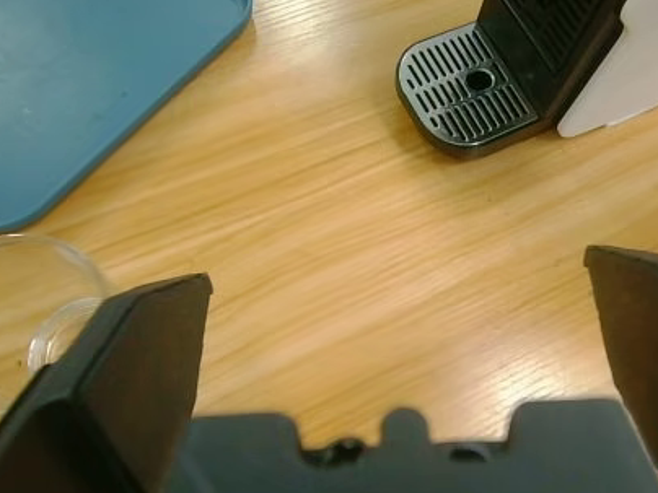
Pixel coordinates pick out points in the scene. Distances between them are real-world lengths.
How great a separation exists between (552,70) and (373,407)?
0.743 feet

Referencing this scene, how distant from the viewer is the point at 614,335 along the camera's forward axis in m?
0.096

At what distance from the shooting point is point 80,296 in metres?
0.289

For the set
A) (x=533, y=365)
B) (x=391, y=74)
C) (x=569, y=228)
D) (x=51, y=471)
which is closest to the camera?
(x=51, y=471)

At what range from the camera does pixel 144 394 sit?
89 millimetres

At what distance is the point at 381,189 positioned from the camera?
0.320m

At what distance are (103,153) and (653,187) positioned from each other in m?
0.362

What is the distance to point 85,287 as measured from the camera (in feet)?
0.955

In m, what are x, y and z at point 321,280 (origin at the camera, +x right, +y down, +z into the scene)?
(-0.004, 0.021, 0.296)

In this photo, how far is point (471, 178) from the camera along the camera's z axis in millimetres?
326

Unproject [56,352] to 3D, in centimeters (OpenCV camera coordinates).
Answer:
(-14.5, 5.7, 27.3)

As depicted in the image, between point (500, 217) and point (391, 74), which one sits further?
point (391, 74)

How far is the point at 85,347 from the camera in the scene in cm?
8.4

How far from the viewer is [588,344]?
0.282 metres

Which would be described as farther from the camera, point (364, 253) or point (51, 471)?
point (364, 253)

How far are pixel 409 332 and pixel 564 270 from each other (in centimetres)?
11.3

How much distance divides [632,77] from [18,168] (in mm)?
372

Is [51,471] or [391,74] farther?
[391,74]

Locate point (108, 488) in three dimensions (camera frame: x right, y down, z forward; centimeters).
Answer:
(-3.7, 4.0, 8.1)

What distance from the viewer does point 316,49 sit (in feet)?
1.183

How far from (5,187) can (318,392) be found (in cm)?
21.7

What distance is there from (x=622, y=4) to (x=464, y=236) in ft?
0.472

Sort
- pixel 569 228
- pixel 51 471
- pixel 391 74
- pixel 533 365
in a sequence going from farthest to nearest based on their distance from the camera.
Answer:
pixel 391 74 → pixel 569 228 → pixel 533 365 → pixel 51 471
